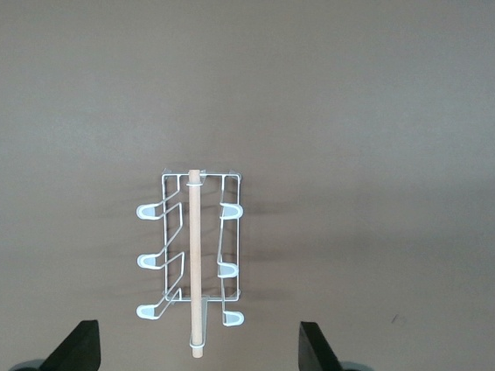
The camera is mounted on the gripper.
Input: How far should the end effector advance along its axis to be level with the holder at (229, 270)? Report lengths in inches. Just the number.
Output: 11.2
Input: How far across, left or right, is the holder at (229, 270) from the jaws? Report lengths in inches.
Output: right by 0.9
